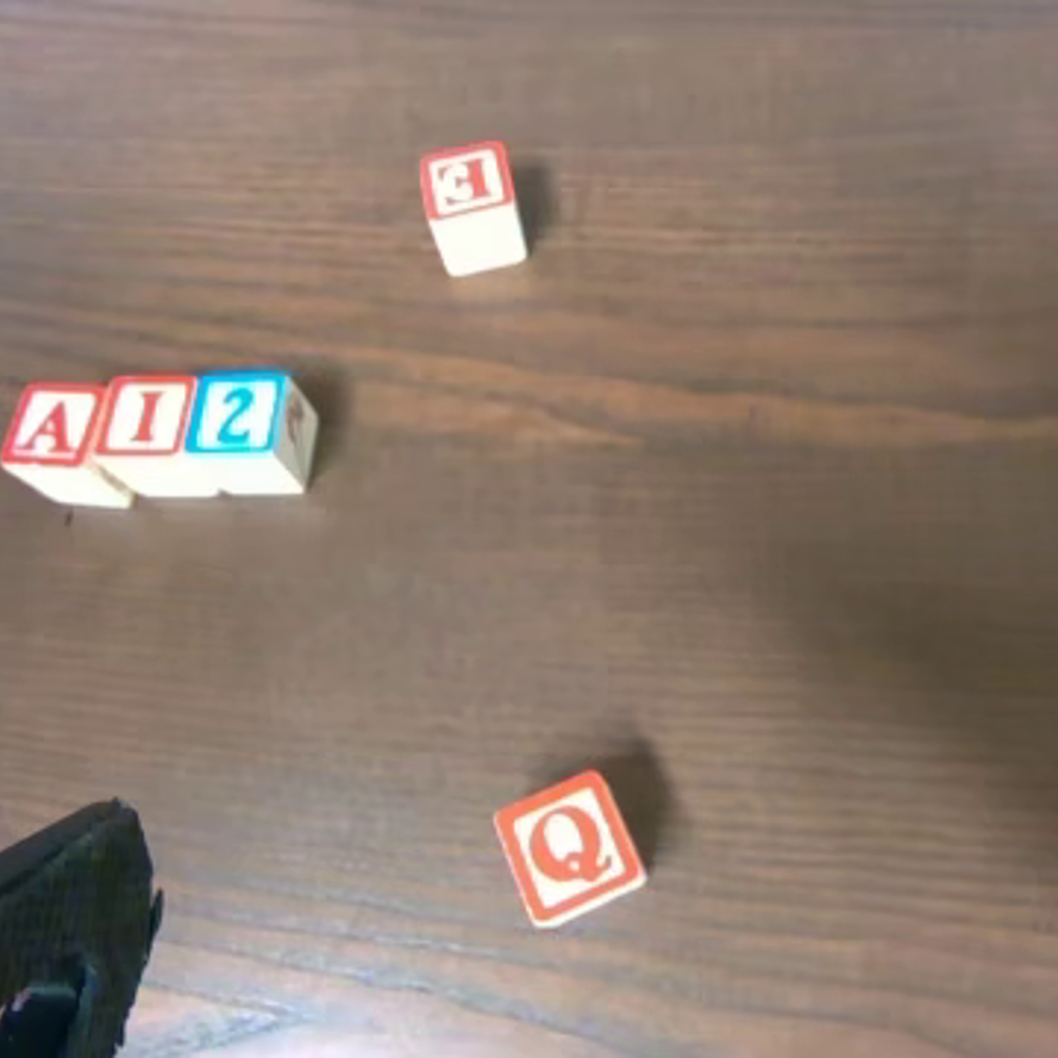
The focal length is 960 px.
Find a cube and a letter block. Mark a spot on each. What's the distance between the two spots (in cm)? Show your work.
Cube: pixel (468, 186), depth ≈ 32.6 cm
Letter block: pixel (57, 424), depth ≈ 30.4 cm
Difference in the image plane ≈ 15.4 cm
Depth difference = 32.6 − 30.4 = 2.2 cm
Straight-line distance = √(difference in the image plane² + depth difference²) = √(15.4² + 2.2²) = 15.6 cm
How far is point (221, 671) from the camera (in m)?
0.30
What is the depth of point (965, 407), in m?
0.31
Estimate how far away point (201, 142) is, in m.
0.39
